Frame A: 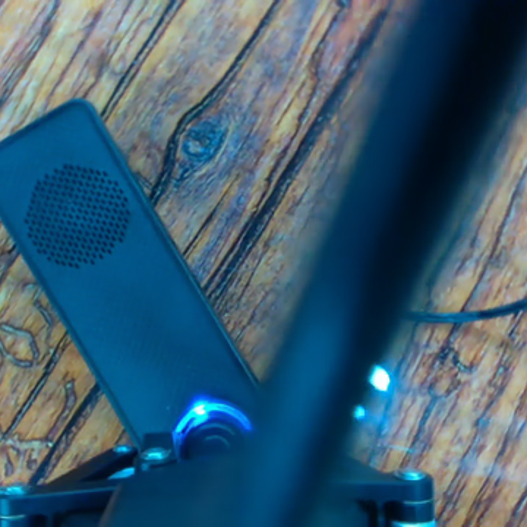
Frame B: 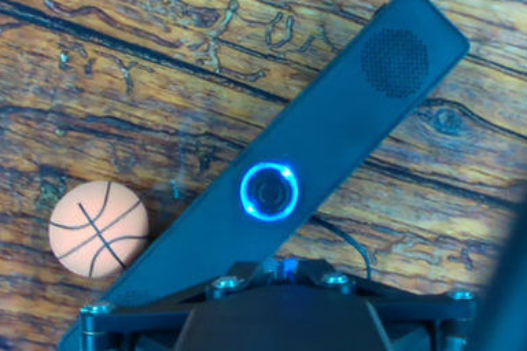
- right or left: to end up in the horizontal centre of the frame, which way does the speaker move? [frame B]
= left
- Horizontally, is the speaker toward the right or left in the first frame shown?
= left
